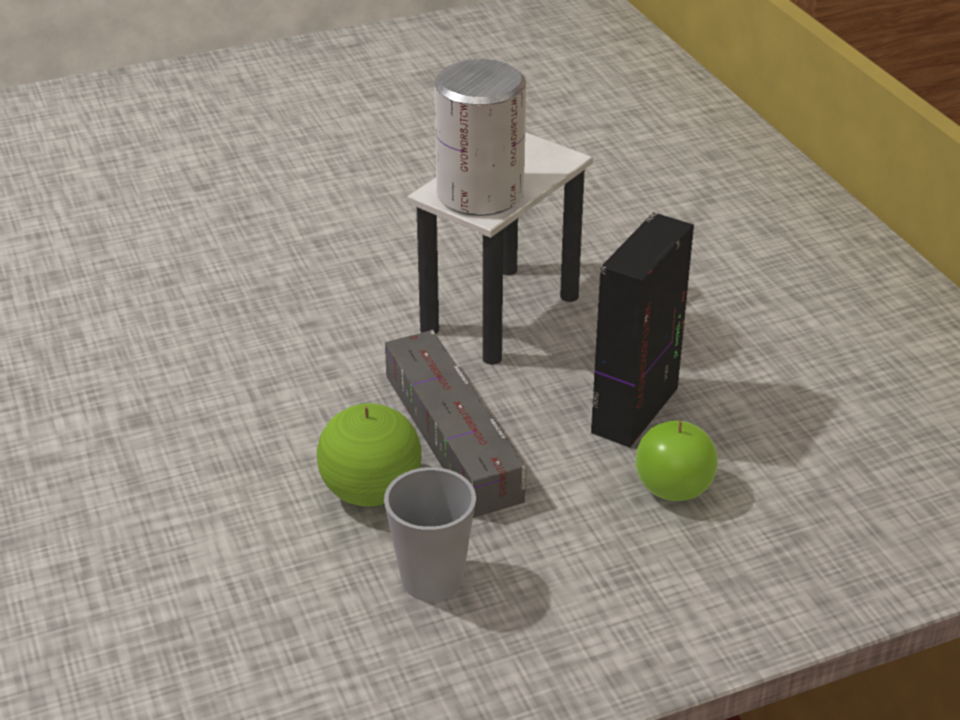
(1) What's the length of the vector from the can at pixel (480, 136) to the cup at pixel (430, 548)?
Solution: distance from the can at pixel (480, 136) to the cup at pixel (430, 548) is roughly 0.34 m
(2) What is the depth value of the point at (346, 694)?
Solution: The z-distance from the camera to the point at (346, 694) is 1.06 m.
(3) What is the distance between the camera and the can at pixel (480, 136)?
Solution: The depth of the can at pixel (480, 136) is 1.23 m.
(4) What depth does the camera see the cup at pixel (430, 548) at?
Solution: The cup at pixel (430, 548) sits 1.09 m from the camera.
(5) how far the box at pixel (640, 327) from the point at (606, 406)
Solution: Straight-line distance, the box at pixel (640, 327) to the point at (606, 406): 0.09 m.
